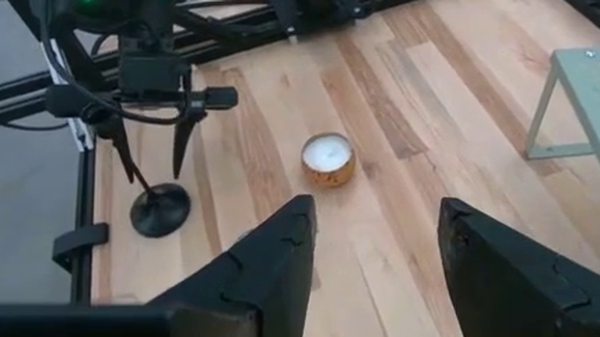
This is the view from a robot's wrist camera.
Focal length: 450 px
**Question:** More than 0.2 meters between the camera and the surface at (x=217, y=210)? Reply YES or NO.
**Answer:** YES

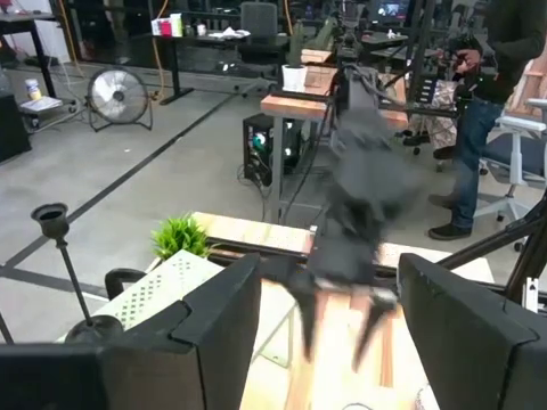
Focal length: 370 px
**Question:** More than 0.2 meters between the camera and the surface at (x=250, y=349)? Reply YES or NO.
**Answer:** NO

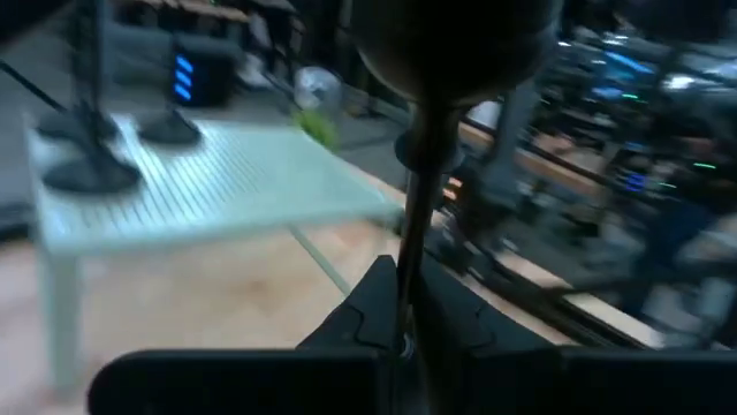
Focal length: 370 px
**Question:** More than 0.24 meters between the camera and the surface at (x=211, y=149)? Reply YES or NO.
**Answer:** YES

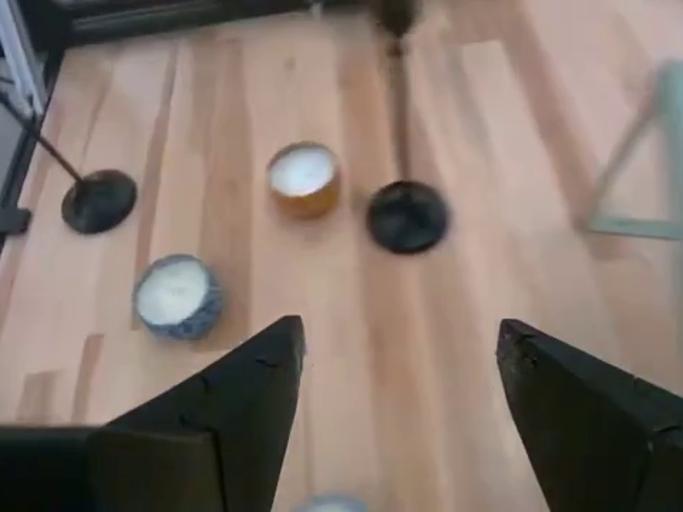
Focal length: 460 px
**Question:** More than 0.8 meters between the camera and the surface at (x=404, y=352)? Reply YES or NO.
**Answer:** NO

